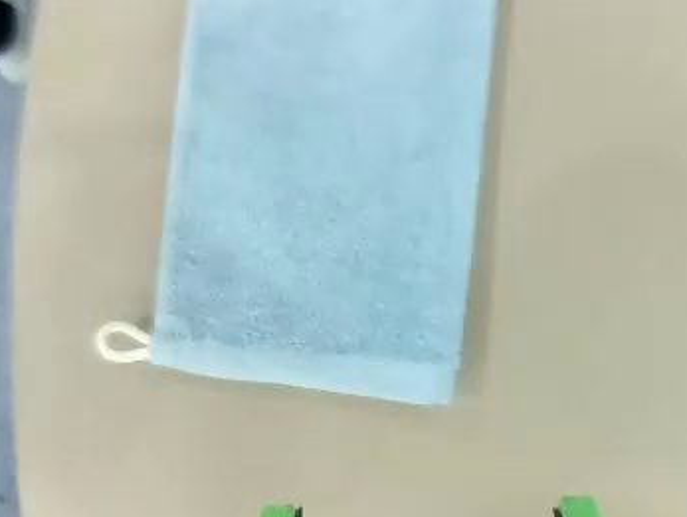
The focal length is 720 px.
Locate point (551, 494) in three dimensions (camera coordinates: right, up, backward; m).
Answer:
(0.112, -0.128, -0.365)

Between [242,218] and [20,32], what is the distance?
45.54 inches

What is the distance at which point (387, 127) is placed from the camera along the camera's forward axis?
1.220ft

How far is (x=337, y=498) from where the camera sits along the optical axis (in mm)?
385

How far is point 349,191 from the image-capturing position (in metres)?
0.38

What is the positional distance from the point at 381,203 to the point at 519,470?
0.16m

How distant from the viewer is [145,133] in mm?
396

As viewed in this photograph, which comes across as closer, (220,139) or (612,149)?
(612,149)

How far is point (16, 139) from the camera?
139.3 centimetres

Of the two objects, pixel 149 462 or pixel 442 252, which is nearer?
pixel 442 252

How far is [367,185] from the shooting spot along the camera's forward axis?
1.229 feet

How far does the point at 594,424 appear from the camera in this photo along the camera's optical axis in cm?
36.0

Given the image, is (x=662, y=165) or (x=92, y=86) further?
(x=92, y=86)

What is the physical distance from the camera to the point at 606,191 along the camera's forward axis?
355mm

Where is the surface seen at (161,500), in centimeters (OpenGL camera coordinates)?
(-11.1, -14.0, -40.4)

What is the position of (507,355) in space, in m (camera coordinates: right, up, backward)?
(0.086, -0.050, -0.367)

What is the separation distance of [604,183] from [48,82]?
325 millimetres

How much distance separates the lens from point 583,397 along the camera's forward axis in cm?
36.1

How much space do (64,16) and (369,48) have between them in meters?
0.19

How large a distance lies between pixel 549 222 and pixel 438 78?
3.73 inches

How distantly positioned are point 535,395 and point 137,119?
0.879 feet
